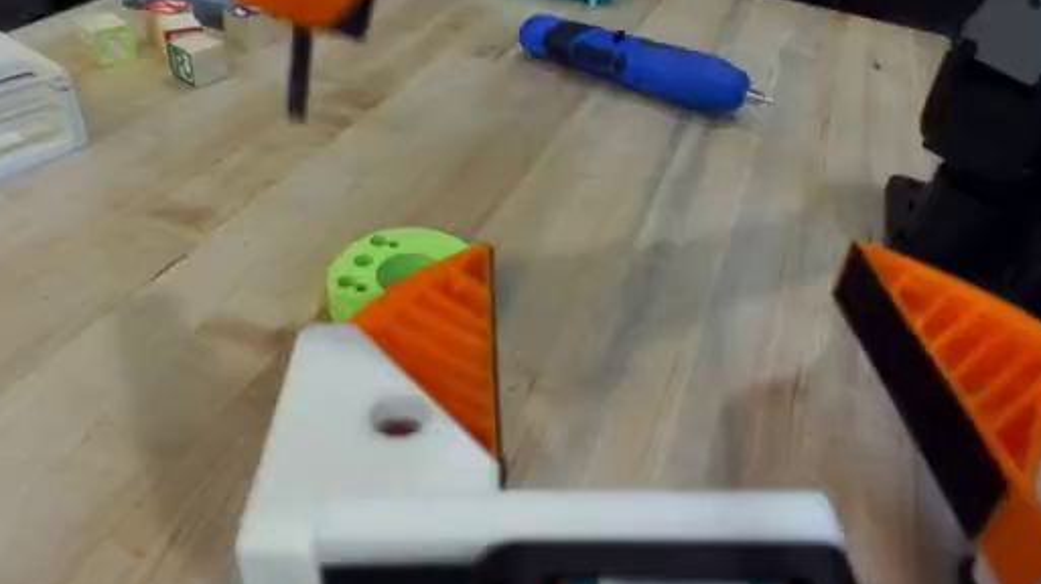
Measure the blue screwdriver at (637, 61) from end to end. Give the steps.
Real size ≈ 22.0 cm
Edges: (524, 24), (761, 103)
Size in the image = √((761 - 524)² + (103 - 24)²) = 250 px
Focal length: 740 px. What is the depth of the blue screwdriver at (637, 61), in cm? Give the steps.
Distance = focal length × real size / size in the image = 740 × 22.0 / 250 = 65.1 cm
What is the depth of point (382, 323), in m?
0.160
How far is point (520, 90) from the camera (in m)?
0.623
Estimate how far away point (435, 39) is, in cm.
68.9
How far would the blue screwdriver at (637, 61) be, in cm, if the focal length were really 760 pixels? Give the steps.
Distance = focal length × real size / size in the image = 760 × 22.0 / 250 = 66.9 cm
